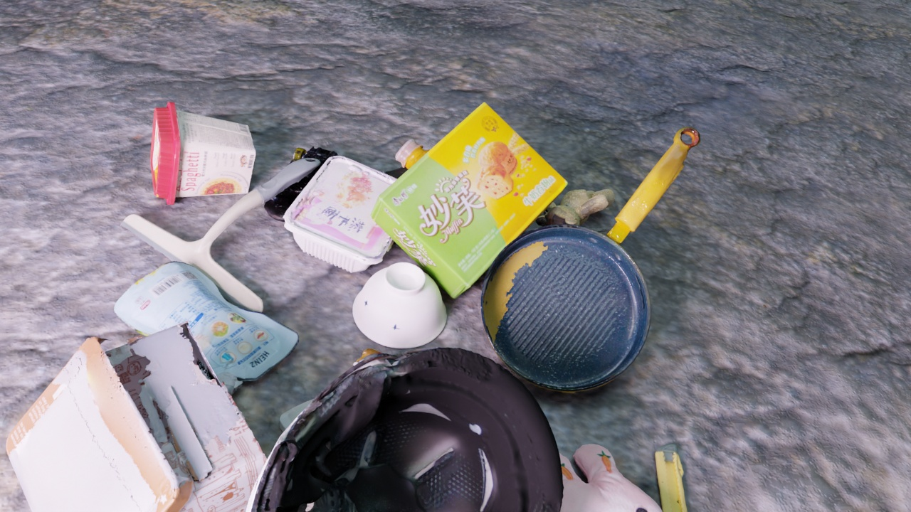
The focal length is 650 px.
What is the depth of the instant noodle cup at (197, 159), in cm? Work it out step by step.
Opposite edges: (150, 153), (256, 153)
True size ≈ 14.7 cm
Apparent size = 256 − 150 = 106 px
Depth = focal length × true size ÷ apparent size = 650 × 14.7 ÷ 106 = 90.1 cm
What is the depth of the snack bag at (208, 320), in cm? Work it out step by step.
Opposite edges: (136, 281), (270, 368)
True size ≈ 18.1 cm
Apparent size = √((270 − 136)² + (368 − 281)²) = 160 px
Depth = focal length × true size ÷ apparent size = 650 × 18.1 ÷ 160 = 73.5 cm
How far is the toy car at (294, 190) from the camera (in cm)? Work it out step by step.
Opposite edges: (322, 148), (268, 215)
True size ≈ 12.4 cm
Apparent size = √((322 − 268)² + (215 − 148)²) = 86 px
Depth = focal length × true size ÷ apparent size = 650 × 12.4 ÷ 86 = 93.7 cm
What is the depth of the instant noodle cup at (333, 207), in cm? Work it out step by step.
Opposite edges: (291, 204), (390, 247)
True size ≈ 14.6 cm
Apparent size = √((390 − 291)² + (247 − 204)²) = 108 px
Depth = focal length × true size ÷ apparent size = 650 × 14.6 ÷ 108 = 87.9 cm
